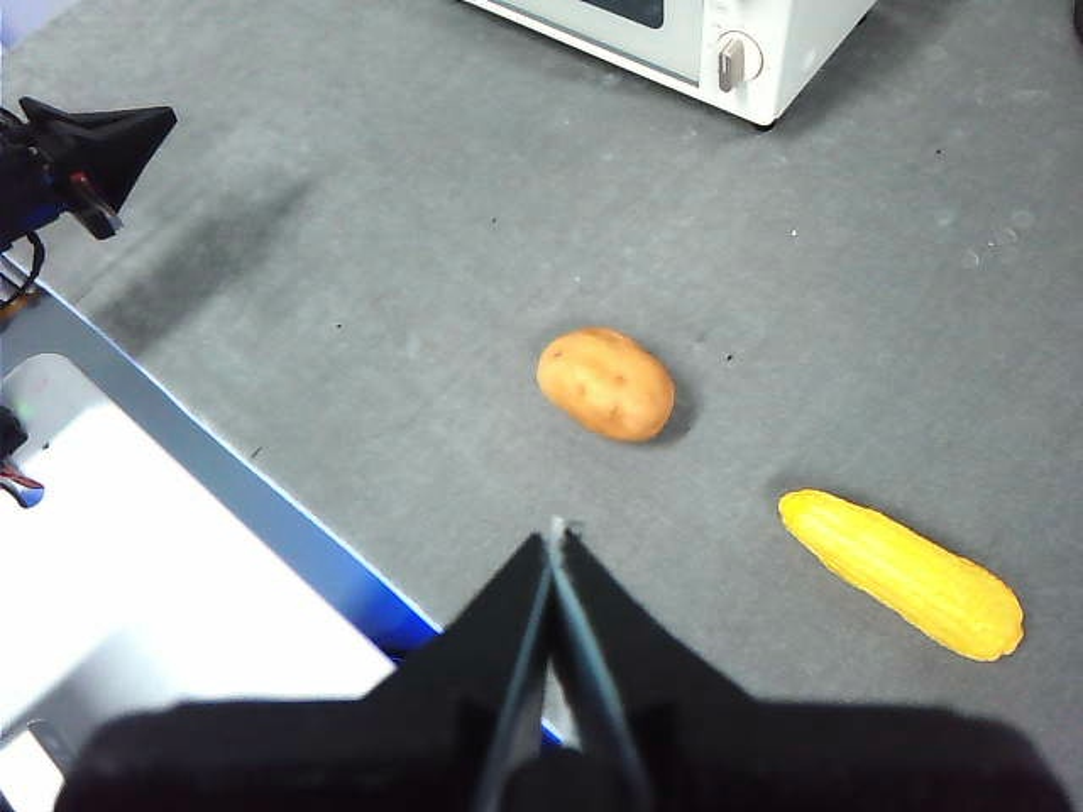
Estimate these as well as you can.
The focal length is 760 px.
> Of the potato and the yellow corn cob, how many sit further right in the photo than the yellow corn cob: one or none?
None
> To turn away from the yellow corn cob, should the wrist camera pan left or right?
Left
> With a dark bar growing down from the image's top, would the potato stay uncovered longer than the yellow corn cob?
No
